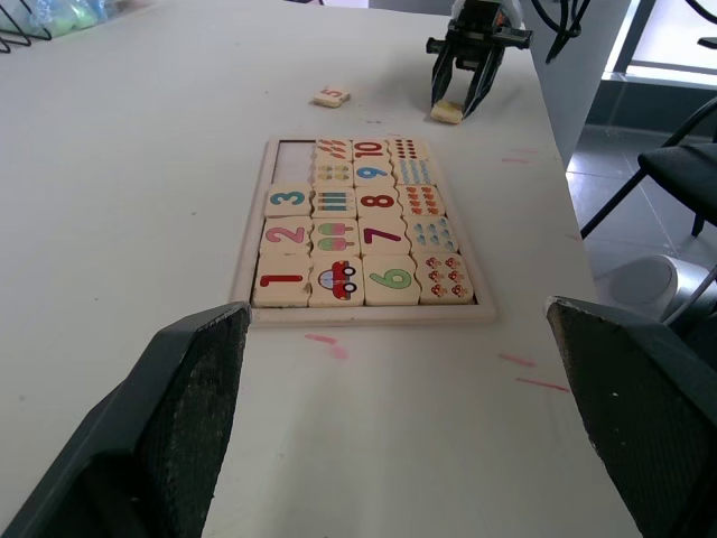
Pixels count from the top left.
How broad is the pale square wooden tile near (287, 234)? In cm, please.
2.7
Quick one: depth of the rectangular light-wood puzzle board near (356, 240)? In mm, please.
254
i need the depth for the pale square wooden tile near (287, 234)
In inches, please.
10.0
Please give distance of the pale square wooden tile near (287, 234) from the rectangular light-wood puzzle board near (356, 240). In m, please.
0.040
